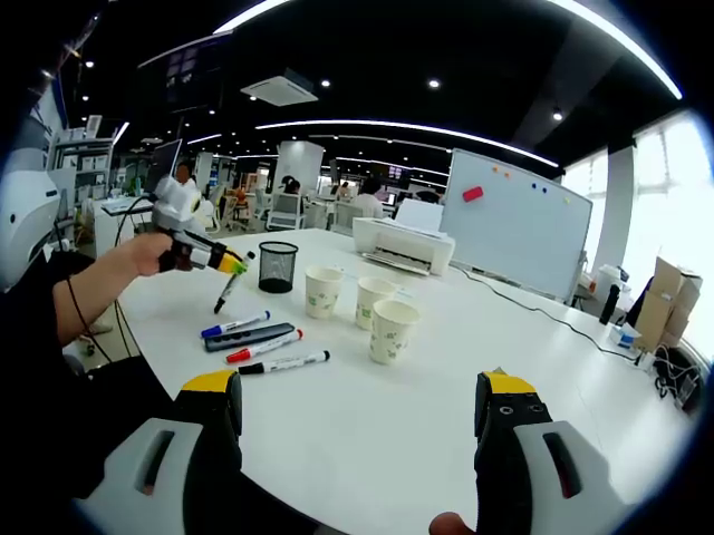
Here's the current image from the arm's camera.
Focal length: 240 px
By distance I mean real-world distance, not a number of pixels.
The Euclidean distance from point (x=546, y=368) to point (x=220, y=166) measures 247.7 in.
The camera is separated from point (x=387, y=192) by 131.9 in.
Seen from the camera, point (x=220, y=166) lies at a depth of 180.3 in.
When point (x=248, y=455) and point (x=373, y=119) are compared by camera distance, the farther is point (x=373, y=119).
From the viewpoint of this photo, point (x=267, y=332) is 13.3 in away.
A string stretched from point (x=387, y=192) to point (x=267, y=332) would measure 130.8 in.
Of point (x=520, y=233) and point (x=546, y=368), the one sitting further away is point (x=520, y=233).
